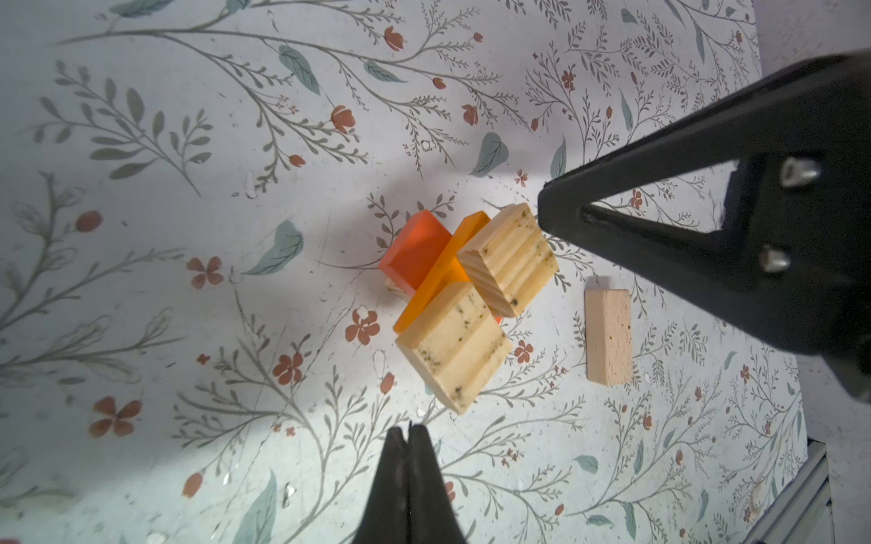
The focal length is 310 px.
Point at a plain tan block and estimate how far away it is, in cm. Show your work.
Location: (608, 337)
Endpoints: (586, 338), (631, 337)
Span in pixels = sqrt((631 - 586)^2 + (338 - 337)^2) = 45 px
Physical span: about 3.1 cm
Distance from the camera = focal length * physical span / span in pixels = 310 * 3.1 / 45 = 21.4 cm
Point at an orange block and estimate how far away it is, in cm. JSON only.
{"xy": [442, 273], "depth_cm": 11.8}
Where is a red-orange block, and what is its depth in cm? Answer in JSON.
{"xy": [414, 252], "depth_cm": 12.8}
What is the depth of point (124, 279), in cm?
11.1
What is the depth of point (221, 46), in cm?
12.8
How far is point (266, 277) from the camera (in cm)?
13.1
